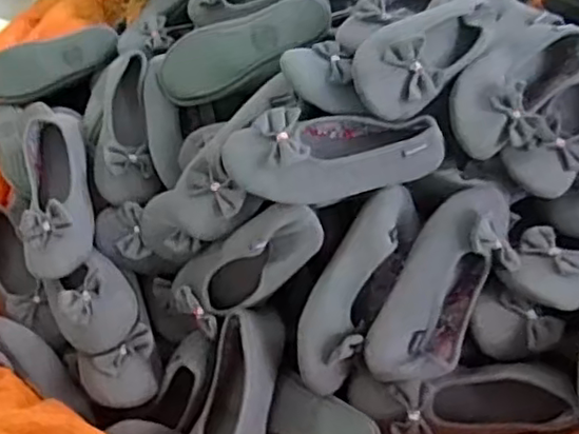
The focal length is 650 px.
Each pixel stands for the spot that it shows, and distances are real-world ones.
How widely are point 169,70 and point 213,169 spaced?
0.738 ft

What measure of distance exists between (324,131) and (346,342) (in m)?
0.238

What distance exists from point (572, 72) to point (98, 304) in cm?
64.8

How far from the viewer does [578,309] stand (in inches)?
29.41

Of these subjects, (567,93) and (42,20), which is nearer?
(567,93)

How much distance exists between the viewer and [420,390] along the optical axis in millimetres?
714

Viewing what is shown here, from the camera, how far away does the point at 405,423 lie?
72.9 cm

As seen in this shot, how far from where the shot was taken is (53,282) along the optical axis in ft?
2.735

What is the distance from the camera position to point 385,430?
2.379 ft

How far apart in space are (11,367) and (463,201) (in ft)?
1.860

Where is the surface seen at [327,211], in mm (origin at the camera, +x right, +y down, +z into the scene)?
(44, -8, 788)

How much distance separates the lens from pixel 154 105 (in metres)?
0.885

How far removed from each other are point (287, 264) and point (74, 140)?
0.343m

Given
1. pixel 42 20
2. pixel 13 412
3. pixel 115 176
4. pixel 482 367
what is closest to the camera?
pixel 13 412

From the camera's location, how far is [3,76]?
1.034 meters

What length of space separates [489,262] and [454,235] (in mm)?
53

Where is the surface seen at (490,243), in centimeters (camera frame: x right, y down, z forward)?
(21.5, 2.7, 73.6)

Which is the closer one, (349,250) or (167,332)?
(349,250)

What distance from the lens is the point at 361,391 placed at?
2.418 feet

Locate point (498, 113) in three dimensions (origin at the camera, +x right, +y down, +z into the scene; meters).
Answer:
(0.228, -0.116, 0.739)

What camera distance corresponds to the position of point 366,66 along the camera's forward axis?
707mm

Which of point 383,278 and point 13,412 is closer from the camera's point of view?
point 13,412

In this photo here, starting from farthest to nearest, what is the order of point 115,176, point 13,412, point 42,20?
point 42,20, point 115,176, point 13,412
